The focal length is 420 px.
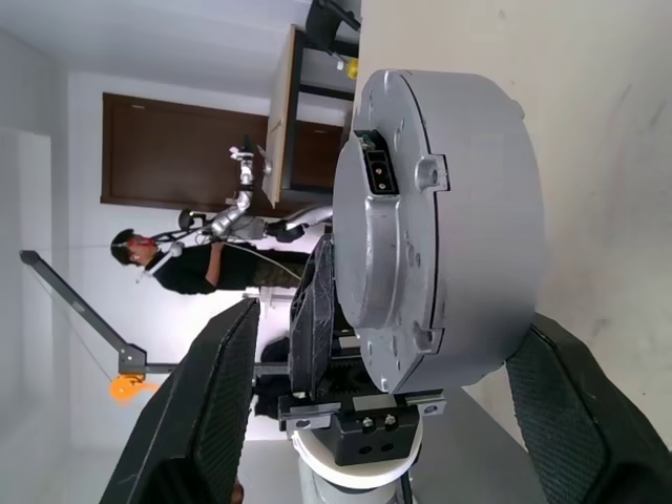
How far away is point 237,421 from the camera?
0.081 metres

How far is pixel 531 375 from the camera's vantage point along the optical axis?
7.9 centimetres

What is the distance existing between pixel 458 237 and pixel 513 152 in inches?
0.86

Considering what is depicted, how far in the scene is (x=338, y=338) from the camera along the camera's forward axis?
0.575ft

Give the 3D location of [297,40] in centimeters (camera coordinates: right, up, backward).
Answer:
(-8.9, 57.4, -112.6)

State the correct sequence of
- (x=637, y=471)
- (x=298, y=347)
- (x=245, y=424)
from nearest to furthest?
(x=637, y=471) → (x=245, y=424) → (x=298, y=347)

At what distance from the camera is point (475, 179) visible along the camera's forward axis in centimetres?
7.8

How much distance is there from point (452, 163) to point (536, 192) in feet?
0.057

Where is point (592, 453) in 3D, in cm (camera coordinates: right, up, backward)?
(4.3, -3.3, -6.5)

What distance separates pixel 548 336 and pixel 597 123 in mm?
158

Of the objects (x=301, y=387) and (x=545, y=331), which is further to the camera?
(x=301, y=387)

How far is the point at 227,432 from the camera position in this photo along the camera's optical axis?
0.245ft

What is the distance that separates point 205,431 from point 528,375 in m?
0.062

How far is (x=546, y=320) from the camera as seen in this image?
0.081m

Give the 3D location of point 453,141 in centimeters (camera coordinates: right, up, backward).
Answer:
(2.4, 2.1, -8.0)

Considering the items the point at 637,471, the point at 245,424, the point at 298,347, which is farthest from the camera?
the point at 298,347

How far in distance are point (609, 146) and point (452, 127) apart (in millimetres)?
145

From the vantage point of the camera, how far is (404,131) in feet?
0.289

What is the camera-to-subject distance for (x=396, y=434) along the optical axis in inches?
6.63

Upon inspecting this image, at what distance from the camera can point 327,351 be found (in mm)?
166

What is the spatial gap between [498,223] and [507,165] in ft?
0.040

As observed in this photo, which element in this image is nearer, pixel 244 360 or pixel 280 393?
pixel 244 360

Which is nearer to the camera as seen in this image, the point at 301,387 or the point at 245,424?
the point at 245,424
